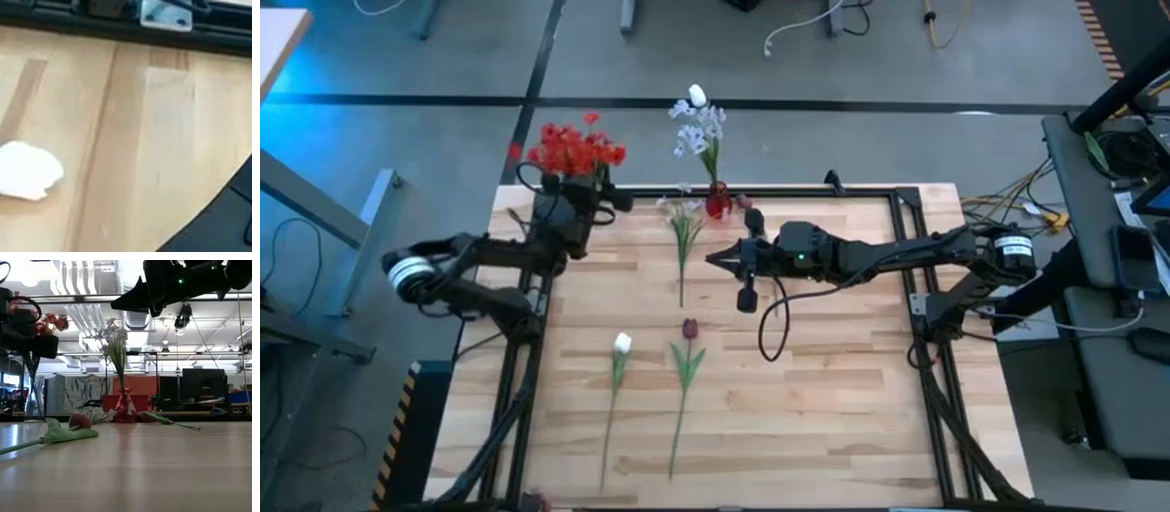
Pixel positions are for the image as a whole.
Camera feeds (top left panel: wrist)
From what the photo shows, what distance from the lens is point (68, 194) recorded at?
15.89 inches

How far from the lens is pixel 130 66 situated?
516 millimetres

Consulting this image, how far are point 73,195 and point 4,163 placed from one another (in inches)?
1.96

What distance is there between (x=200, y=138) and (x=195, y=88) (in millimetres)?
66

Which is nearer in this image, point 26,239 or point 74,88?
point 26,239

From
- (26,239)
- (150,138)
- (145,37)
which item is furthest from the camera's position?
(145,37)

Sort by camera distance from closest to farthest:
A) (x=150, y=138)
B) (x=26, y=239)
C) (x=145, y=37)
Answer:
(x=26, y=239)
(x=150, y=138)
(x=145, y=37)

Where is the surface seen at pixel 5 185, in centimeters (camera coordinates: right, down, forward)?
(-7.3, 3.7, 39.0)

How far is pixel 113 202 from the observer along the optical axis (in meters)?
0.400

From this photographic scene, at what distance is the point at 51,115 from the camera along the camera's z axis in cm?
46.1

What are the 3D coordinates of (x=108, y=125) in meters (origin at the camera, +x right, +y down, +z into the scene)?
(-0.012, -0.001, 0.457)

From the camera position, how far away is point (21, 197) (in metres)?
0.400

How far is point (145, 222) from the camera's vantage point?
389 millimetres

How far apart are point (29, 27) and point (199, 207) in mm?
252

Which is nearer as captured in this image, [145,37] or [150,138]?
[150,138]

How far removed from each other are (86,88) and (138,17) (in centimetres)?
9.6

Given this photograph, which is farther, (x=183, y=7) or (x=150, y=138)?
(x=183, y=7)

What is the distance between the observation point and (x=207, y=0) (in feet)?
1.899

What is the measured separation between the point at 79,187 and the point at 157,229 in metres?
0.063

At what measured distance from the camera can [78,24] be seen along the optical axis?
0.539m

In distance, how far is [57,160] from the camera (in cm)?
42.6

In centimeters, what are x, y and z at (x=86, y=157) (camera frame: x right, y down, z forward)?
(-2.6, 2.2, 43.1)

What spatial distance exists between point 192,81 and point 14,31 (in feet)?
0.563
